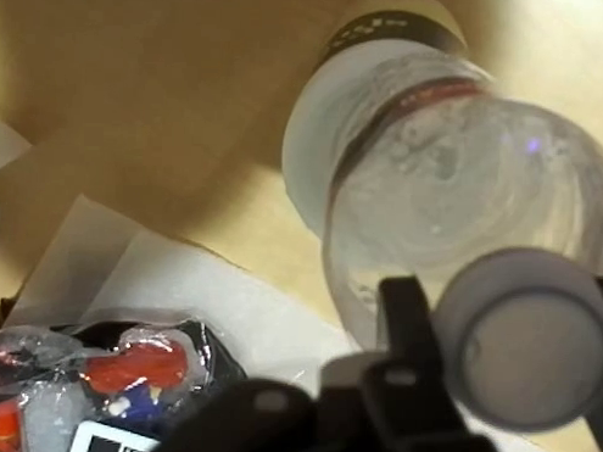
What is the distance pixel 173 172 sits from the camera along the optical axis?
1.877 ft

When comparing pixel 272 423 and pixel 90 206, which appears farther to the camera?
pixel 90 206

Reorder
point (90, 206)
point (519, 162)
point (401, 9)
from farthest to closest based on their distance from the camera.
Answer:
1. point (90, 206)
2. point (401, 9)
3. point (519, 162)

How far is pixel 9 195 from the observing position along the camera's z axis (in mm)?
587

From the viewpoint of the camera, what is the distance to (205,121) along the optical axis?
55.8 centimetres

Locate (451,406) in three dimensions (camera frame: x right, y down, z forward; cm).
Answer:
(2.0, 2.5, 12.0)

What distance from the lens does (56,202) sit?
1.924 ft

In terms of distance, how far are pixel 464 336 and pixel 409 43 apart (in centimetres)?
22.7

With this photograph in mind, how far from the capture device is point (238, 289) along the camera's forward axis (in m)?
0.591

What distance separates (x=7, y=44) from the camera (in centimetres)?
55.3

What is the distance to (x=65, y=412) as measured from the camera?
1.902ft

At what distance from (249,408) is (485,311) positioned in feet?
0.149

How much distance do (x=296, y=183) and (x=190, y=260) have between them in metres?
0.254

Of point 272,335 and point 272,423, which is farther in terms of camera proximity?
point 272,335

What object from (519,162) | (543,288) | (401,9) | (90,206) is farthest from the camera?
(90,206)

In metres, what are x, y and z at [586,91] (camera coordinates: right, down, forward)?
(0.171, -0.080, 0.531)

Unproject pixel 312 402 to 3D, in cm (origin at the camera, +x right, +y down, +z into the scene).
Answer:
(0.2, 2.5, 12.5)

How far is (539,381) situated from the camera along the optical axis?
0.144m

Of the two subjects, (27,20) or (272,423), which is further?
(27,20)

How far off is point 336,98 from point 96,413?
0.342 metres

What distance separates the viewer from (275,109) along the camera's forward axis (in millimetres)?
552

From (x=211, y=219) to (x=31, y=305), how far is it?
0.418 feet

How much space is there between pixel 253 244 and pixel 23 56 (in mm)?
181
